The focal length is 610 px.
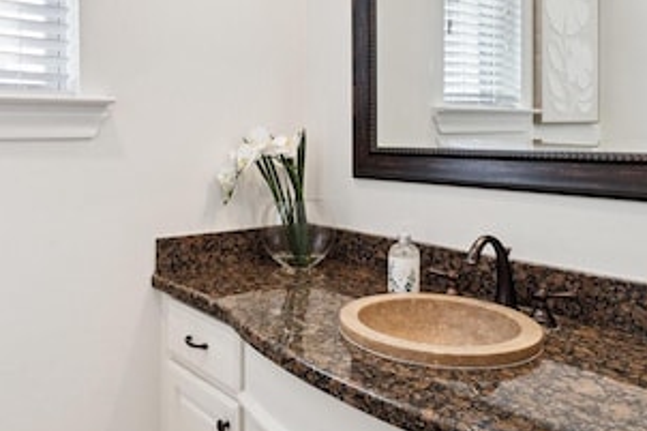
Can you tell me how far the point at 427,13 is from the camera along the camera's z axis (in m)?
1.73

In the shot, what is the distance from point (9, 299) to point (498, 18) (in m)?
1.44

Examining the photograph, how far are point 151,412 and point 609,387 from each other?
4.11ft

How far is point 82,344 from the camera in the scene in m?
1.68

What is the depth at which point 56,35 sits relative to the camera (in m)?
1.54

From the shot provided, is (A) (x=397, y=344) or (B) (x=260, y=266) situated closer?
(A) (x=397, y=344)

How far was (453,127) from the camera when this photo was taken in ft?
5.60

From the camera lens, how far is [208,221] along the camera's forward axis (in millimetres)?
1908

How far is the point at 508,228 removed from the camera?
161 centimetres

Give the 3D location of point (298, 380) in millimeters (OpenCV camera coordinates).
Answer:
(-60, 324, 1305)

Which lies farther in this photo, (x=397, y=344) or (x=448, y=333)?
(x=448, y=333)

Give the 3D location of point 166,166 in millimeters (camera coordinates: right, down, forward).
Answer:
(-475, -151, 1783)

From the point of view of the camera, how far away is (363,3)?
1858mm

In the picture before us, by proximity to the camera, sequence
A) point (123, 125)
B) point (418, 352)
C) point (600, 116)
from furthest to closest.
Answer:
1. point (123, 125)
2. point (600, 116)
3. point (418, 352)

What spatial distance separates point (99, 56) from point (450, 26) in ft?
3.19

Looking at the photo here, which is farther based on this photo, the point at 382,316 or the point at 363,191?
the point at 363,191

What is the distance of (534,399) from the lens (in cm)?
106

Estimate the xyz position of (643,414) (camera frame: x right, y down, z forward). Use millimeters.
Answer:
(457, 280, 1026)

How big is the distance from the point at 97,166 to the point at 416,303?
0.91 m

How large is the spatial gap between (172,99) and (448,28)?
81cm

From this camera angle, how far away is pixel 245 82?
193cm

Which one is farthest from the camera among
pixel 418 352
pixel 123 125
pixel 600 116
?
pixel 123 125

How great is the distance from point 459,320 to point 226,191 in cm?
80
